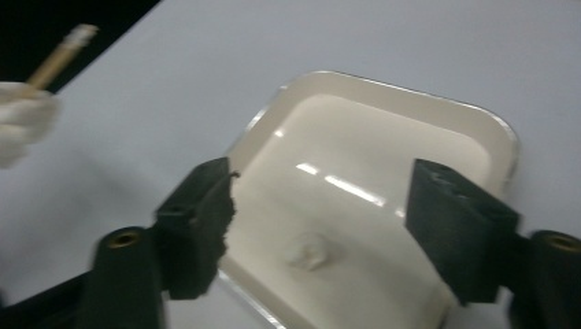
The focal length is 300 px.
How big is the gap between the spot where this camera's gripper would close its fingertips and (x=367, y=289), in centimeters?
7.2

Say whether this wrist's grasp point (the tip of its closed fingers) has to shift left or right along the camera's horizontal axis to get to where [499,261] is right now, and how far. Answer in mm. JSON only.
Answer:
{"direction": "right", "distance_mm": 39}

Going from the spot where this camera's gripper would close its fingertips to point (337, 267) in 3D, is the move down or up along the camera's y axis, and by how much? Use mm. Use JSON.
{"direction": "down", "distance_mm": 48}

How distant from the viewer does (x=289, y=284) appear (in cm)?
16.0

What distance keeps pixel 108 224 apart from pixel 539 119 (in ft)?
0.969

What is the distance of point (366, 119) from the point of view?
0.664 feet

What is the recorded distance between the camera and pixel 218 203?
0.270 feet

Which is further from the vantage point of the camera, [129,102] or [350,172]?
[129,102]

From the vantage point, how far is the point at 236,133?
0.780 ft

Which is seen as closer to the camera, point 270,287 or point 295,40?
point 270,287

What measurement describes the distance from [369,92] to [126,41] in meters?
0.359

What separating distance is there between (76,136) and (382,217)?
0.317 meters

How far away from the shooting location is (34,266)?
0.745ft

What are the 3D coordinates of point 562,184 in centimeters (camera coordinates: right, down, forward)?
(13.5, 1.0, 14.6)

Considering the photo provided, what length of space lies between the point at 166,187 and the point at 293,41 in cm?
17.4

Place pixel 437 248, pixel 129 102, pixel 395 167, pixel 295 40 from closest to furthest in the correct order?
pixel 437 248, pixel 395 167, pixel 295 40, pixel 129 102

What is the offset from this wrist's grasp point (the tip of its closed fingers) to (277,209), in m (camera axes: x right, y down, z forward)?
(-0.017, 0.022, 0.075)

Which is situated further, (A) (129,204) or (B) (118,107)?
(B) (118,107)

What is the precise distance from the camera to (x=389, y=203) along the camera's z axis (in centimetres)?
16.7

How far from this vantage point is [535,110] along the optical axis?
17.1 cm

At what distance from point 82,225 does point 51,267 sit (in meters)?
0.035

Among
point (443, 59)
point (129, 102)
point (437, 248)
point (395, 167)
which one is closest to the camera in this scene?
point (437, 248)

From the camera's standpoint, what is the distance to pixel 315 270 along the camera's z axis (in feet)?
0.523

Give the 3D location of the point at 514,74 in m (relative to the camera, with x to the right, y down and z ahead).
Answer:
(0.143, -0.057, 0.188)

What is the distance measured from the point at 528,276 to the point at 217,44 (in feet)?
1.080

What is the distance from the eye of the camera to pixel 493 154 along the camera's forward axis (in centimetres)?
15.7

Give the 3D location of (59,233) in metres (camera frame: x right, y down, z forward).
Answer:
(-0.186, 0.056, 0.238)
